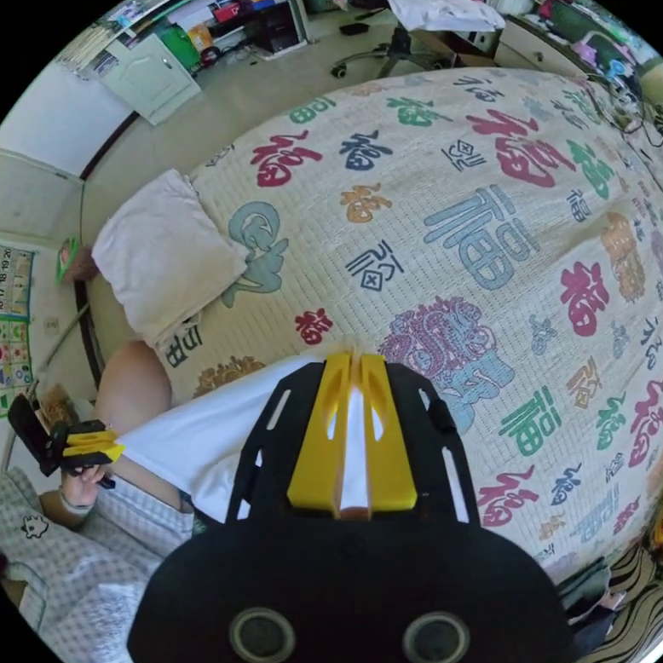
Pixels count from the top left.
- Let me know the depth of the surface at (212, 306). (Unit: mm) A rough figure will do.
- About 276mm.
- Now find how far the surface at (395, 343) is from the surface at (254, 285). (Unit: mm) A rough figure will do.
- Approximately 170mm.
- Let me know the depth of the surface at (471, 323). (Unit: mm) A rough figure will do.
- 224mm.
- Let me check the distance from the surface at (446, 216) to the surface at (515, 221). (Unit: mm) A rough figure will do.
- About 92mm, straight-line.
